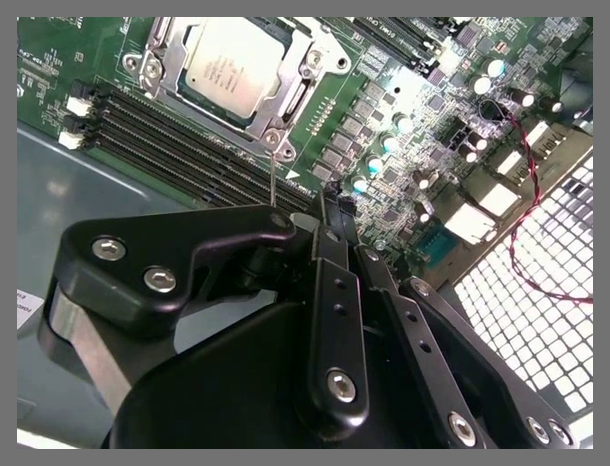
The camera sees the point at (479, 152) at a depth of 198 mm.
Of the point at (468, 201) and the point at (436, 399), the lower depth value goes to the point at (436, 399).
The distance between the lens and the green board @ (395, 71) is 182 mm.
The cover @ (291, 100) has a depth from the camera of 186 mm.
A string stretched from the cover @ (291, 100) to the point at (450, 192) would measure 104 mm.
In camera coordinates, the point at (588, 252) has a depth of 143 mm.
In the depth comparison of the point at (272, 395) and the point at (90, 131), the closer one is the point at (272, 395).
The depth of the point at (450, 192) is 206 mm.
